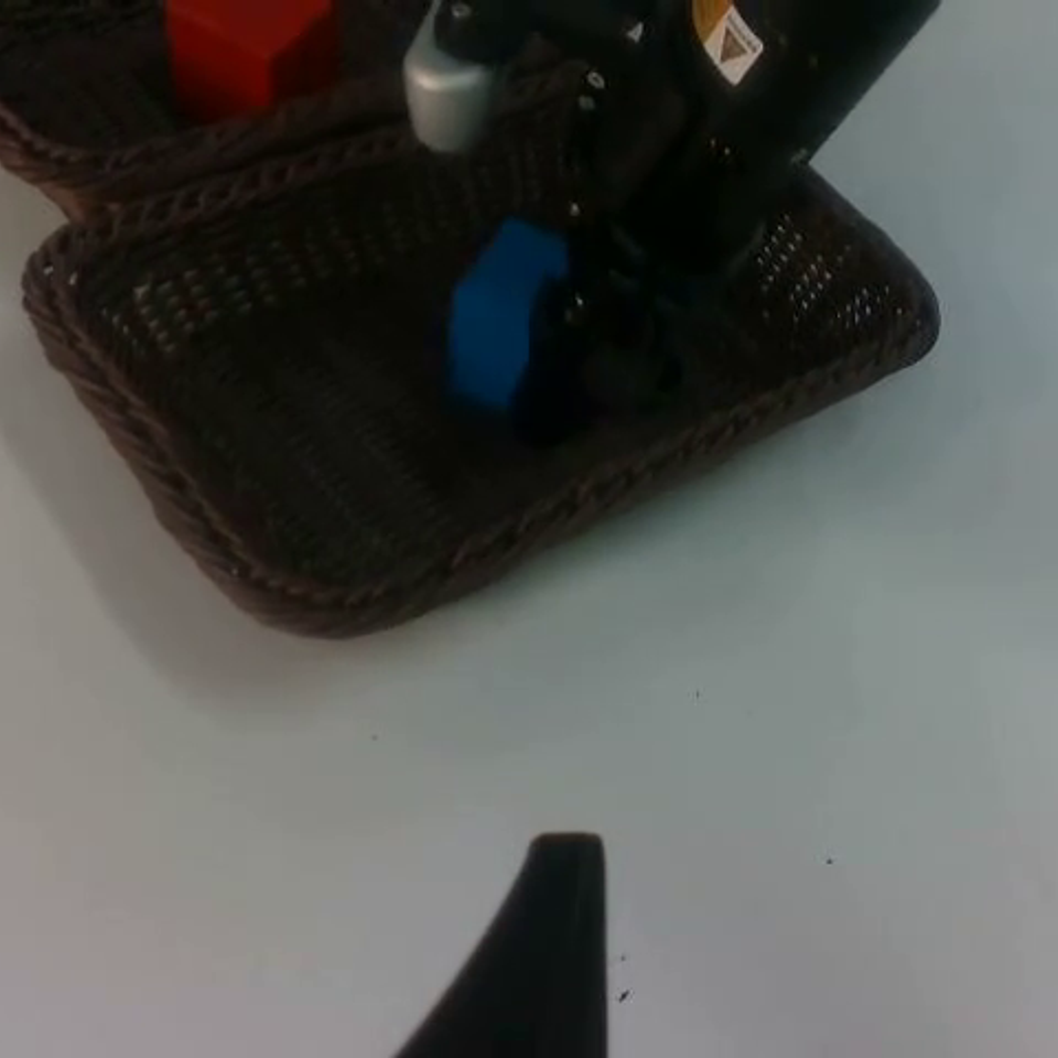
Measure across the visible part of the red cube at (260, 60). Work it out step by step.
Actual size: about 6.7 cm
Opposite edges: (173, 60), (340, 60)
Size in the image = 340 - 173 = 167 px
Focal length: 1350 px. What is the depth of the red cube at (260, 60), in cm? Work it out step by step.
Depth = focal length * actual size / size in the image = 1350 * 6.7 / 167 = 54.2 cm
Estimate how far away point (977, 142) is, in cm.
69.0
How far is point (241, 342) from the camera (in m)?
0.51
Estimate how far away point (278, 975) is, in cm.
39.1
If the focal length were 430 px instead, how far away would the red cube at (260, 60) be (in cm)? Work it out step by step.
Depth = focal length * actual size / size in the image = 430 * 6.7 / 167 = 17.3 cm
